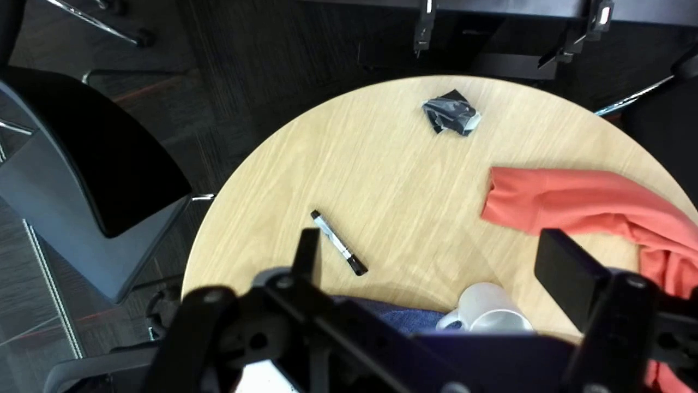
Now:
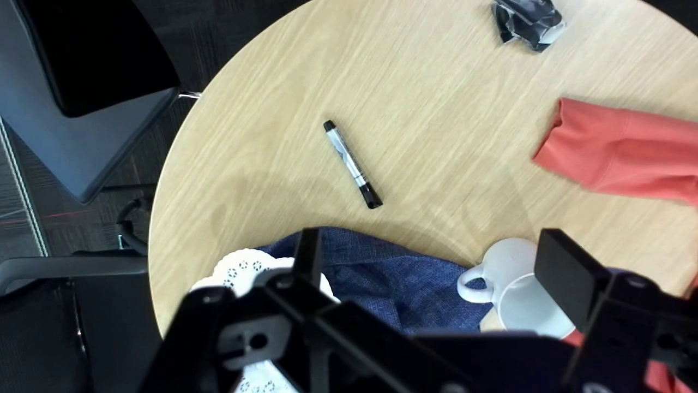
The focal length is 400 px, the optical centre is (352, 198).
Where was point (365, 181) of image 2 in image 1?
[351, 254]
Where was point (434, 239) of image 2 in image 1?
[416, 293]
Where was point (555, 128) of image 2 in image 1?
[492, 191]
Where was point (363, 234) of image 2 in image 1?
[357, 298]
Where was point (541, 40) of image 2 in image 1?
[465, 128]
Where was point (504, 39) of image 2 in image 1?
[437, 131]
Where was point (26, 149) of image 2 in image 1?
[60, 260]
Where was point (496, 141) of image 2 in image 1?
[449, 206]
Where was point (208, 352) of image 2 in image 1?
on the gripper
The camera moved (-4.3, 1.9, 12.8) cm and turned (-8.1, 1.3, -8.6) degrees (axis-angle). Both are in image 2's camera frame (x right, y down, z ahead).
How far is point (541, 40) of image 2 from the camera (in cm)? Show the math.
Match in image 1: (465, 128)
Lens distortion: small
Without the rotation = (465, 128) rotated by (8.1, -1.3, 8.6) degrees = (472, 87)
Parallax in x = 472 - 541 = -69 px
Pixels from centre = 472 - 352 = 120 px
Depth = (focal length * move right - pixels from centre * move ahead) / parallax = (400 * (-4.3) - 120 * 12.8) / (-69) = (-1720 - 1536) / (-69) = -3256 / (-69) = 47.2 cm
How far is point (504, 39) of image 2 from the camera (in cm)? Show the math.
Match in image 1: (437, 131)
Lens distortion: small
Without the rotation = (437, 131) rotated by (8.1, -1.3, 8.6) degrees = (444, 85)
Parallax in x = 444 - 504 = -60 px
Pixels from centre = 444 - 352 = 92 px
Depth = (focal length * move right - pixels from centre * move ahead) / parallax = (400 * (-4.3) - 92 * 12.8) / (-60) = (-1720 - 1177.6) / (-60) = -2897.6 / (-60) = 48.3 cm
